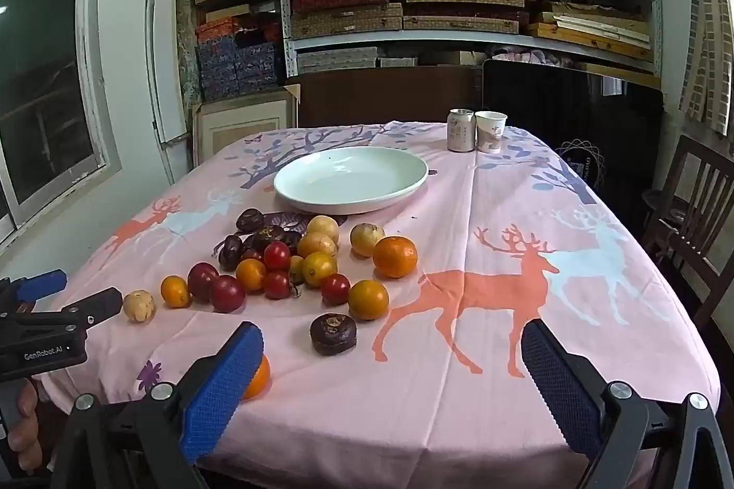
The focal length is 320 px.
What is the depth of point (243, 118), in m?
1.433
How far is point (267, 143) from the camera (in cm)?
82.2
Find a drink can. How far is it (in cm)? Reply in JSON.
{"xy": [460, 121], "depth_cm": 66.1}
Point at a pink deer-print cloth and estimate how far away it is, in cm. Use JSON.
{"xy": [428, 427], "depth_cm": 18.8}
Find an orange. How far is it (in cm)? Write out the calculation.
Location: (393, 255)
Opposite edges: (372, 257), (417, 257)
Size in pixels = 417 - 372 = 45 px
Real size ≈ 4.7 cm
Depth = focal length * real size / size in pixels = 320 * 4.7 / 45 = 33.4 cm
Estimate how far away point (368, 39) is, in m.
1.287
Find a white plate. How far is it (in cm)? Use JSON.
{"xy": [353, 180], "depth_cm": 56.5}
